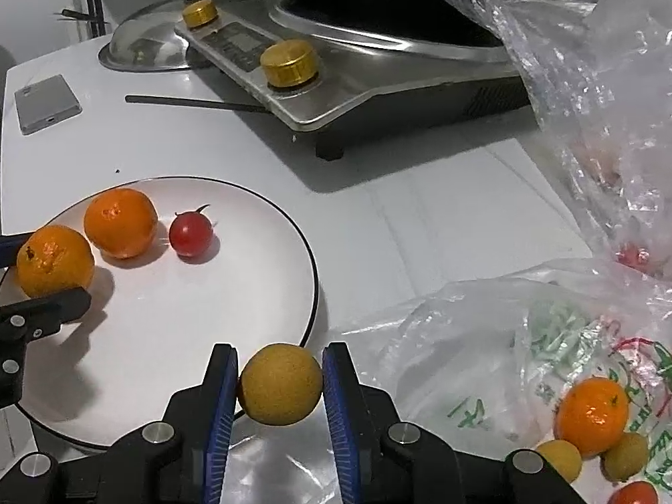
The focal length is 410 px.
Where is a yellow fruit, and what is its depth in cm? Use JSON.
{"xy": [282, 375], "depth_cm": 11.1}
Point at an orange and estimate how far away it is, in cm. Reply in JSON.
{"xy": [118, 218], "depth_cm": 22.1}
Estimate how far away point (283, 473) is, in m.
0.156
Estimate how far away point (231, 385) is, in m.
0.107
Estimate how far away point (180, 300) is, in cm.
22.2
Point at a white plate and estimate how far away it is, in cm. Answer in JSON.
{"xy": [103, 378], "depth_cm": 18.5}
